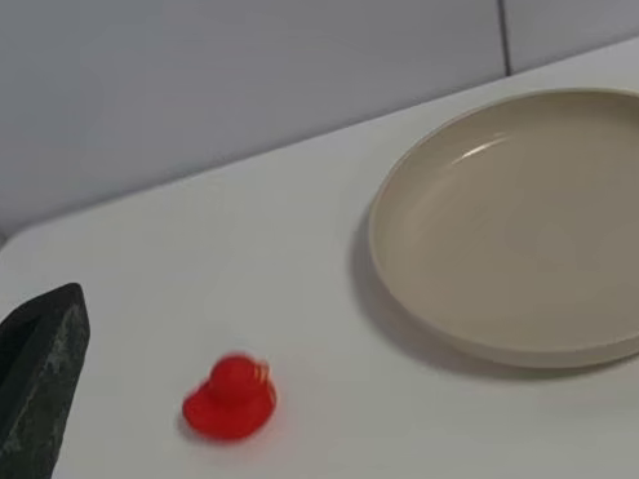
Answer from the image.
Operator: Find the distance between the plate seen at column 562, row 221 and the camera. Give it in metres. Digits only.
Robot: 0.49
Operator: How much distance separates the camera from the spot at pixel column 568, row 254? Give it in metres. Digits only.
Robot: 0.47
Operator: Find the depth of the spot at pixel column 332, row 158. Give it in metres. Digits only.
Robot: 0.60
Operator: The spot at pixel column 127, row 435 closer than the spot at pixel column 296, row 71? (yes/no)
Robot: Yes.
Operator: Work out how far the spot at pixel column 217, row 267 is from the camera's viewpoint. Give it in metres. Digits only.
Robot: 0.55
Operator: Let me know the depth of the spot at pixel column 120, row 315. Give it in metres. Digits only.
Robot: 0.54
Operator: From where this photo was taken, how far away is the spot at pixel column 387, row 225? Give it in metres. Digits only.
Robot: 0.51
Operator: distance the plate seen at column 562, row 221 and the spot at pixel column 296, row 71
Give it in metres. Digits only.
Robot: 0.22
